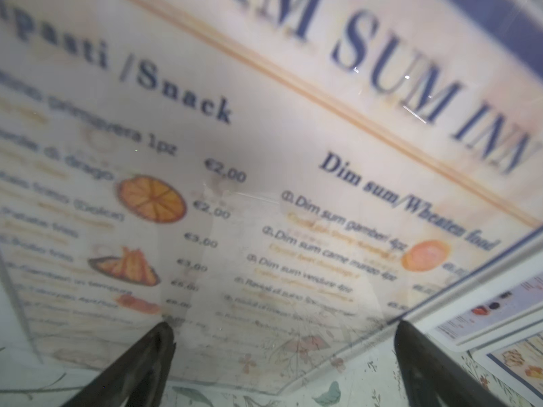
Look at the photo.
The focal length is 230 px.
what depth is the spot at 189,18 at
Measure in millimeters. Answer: 41
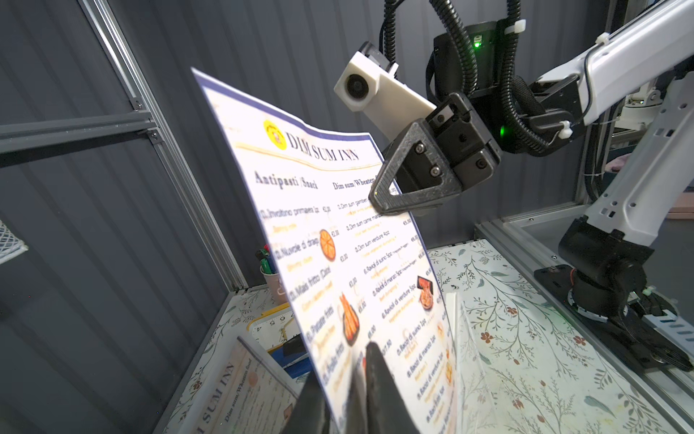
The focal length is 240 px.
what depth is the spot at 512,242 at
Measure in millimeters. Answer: 599
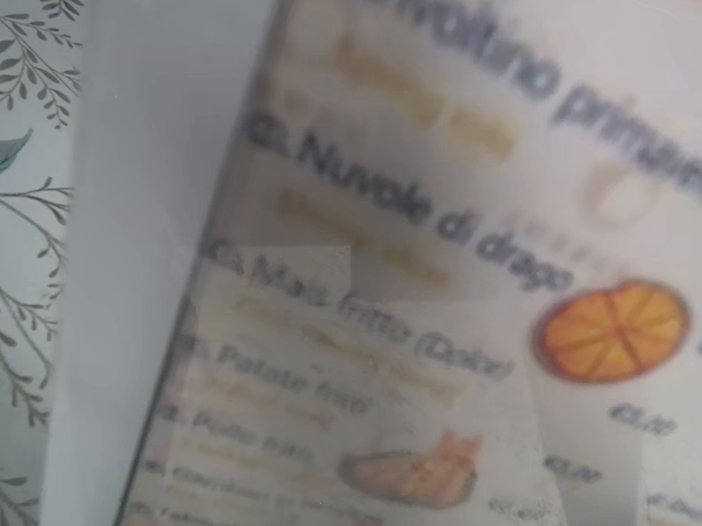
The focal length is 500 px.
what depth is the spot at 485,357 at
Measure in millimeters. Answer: 66
